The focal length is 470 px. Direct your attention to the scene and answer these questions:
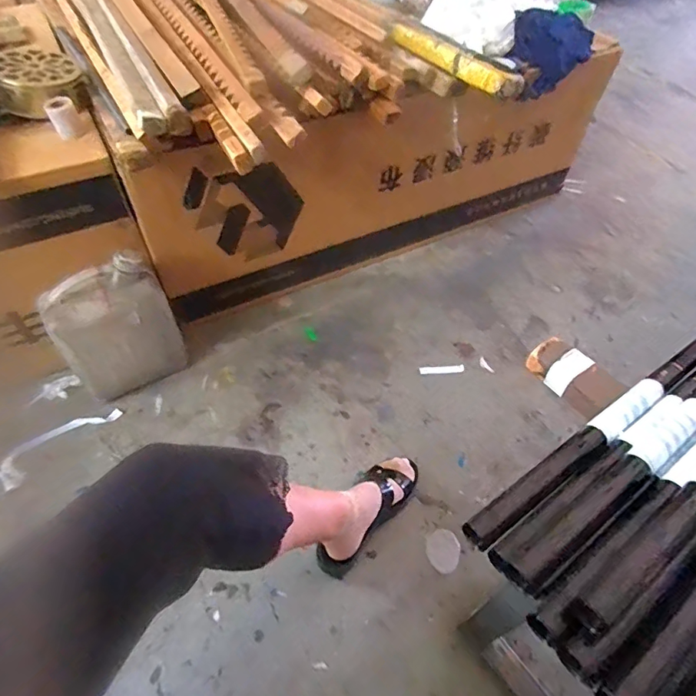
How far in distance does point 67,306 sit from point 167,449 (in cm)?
50.6

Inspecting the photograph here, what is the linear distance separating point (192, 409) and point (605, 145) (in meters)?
1.550

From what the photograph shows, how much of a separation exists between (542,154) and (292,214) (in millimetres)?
699

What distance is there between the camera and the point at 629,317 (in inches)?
47.87

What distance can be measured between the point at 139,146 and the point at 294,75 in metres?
0.280

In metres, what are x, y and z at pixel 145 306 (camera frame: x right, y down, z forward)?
(-0.360, -0.074, 0.838)

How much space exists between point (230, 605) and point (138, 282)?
56.7 centimetres

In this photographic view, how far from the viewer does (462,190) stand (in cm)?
122.0

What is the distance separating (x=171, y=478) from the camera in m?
0.449

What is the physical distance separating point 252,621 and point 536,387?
2.333 feet

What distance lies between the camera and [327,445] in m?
0.922

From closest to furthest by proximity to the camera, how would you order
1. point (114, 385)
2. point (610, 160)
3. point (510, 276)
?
point (114, 385)
point (510, 276)
point (610, 160)

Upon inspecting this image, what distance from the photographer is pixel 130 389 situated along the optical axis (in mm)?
968

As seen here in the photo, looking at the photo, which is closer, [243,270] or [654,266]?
[243,270]

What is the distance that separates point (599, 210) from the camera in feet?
4.372

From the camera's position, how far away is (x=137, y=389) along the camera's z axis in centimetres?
97.8

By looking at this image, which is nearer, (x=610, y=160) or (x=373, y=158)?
(x=373, y=158)

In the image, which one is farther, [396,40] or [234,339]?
[234,339]

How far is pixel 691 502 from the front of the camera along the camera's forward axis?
0.921 ft

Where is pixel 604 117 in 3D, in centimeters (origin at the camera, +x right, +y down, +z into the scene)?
(91.5, -81.9, 168.0)

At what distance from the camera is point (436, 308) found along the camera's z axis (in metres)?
1.149

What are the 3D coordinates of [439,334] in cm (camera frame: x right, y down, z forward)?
(21.3, -3.1, 109.7)

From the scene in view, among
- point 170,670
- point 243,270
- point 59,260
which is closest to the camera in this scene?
point 170,670
